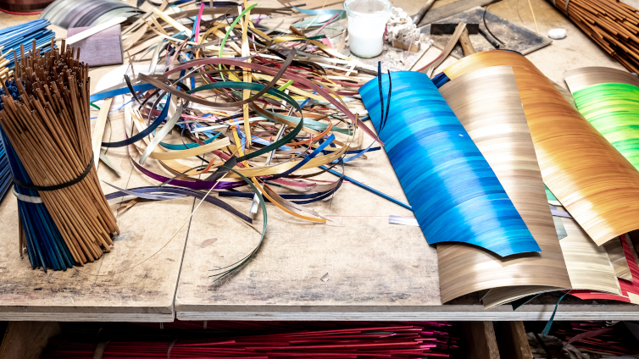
Question: What's the camera's distance to the brown rattan sticks near (58,147)?
[1] 682 mm
[2] 1062 mm
[3] 1654 mm
Answer: [1]

